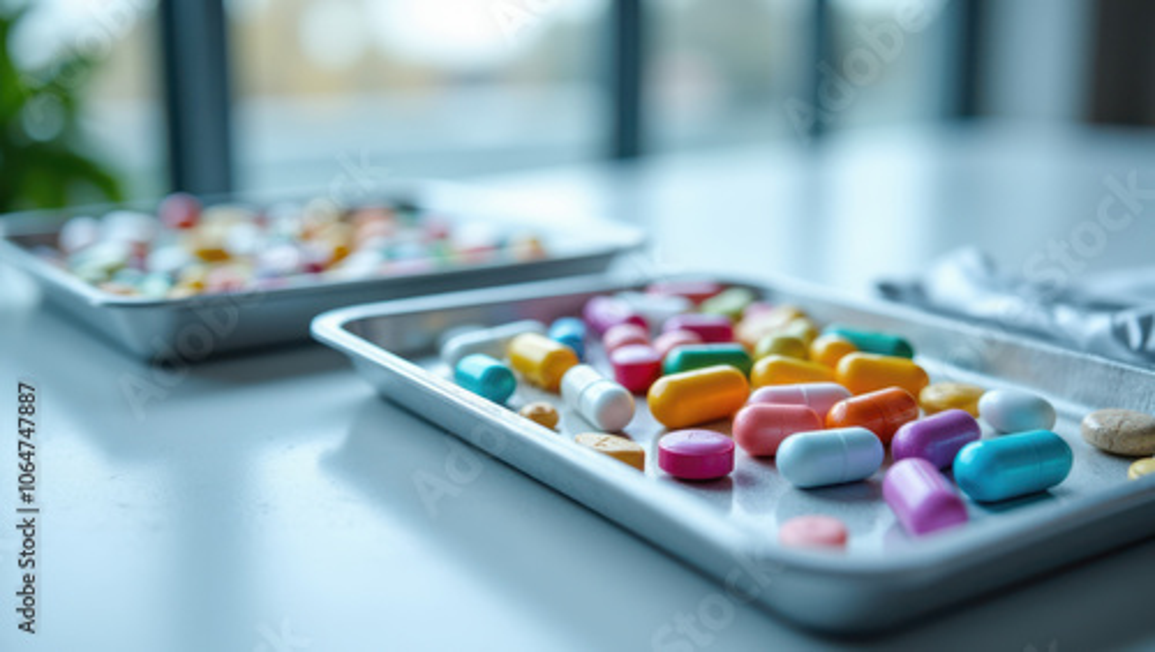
- How long is the yellow capsule at column 698, row 396 in actual size, in cm? Number only.
= 1.7
- Give me the width of the purple capsule at column 936, row 438, please. Use cm. Number only.
= 0.9
- Hey, how wide's the yellow capsule at column 698, row 396, in cm? Number only.
= 0.9
- How long does the white capsule at column 486, row 341 measure from end to end, in cm? Number only.
= 2.0
